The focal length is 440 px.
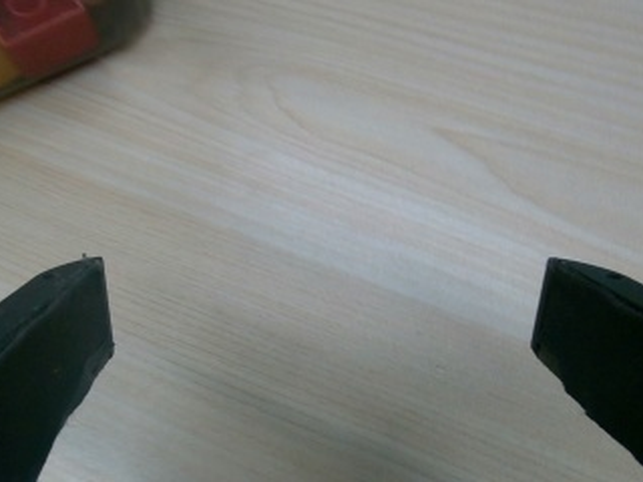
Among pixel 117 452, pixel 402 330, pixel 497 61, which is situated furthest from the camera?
pixel 497 61

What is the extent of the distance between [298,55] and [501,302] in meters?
0.126

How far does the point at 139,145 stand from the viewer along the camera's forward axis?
0.528 feet

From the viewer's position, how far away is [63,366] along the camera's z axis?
0.066m

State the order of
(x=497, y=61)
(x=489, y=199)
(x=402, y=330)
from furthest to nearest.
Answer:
1. (x=497, y=61)
2. (x=489, y=199)
3. (x=402, y=330)

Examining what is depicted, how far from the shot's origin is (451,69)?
0.189 meters

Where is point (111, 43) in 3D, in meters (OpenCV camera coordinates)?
(-0.087, -0.082, 0.172)

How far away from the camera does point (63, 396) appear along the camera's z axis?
66 mm

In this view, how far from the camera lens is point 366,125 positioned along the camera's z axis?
0.569ft

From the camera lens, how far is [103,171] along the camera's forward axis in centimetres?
15.5

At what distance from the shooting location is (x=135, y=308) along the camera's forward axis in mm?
136

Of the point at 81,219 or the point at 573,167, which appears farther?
the point at 573,167

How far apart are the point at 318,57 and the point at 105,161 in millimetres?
98

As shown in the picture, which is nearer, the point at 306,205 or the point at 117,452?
the point at 117,452

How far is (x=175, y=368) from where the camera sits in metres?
0.130

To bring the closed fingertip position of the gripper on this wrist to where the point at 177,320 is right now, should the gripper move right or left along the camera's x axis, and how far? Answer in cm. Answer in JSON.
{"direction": "left", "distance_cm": 4.4}

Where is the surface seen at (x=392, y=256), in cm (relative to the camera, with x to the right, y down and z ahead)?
(2.4, 0.5, 15.2)

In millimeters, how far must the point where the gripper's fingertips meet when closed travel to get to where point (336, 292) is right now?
34

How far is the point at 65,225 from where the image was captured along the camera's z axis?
0.145 meters

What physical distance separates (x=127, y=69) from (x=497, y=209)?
15.7 cm

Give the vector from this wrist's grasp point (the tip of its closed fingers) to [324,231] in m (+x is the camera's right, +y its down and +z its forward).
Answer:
(0.002, -0.010, 0.040)

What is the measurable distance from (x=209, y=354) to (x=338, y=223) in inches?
2.43

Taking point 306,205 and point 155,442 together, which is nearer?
point 155,442

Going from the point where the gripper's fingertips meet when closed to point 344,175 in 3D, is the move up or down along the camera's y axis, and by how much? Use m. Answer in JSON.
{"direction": "up", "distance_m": 0.031}

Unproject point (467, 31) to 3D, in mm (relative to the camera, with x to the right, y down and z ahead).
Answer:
(64, -93, 199)

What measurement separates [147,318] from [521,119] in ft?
0.524

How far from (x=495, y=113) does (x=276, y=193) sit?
0.312ft
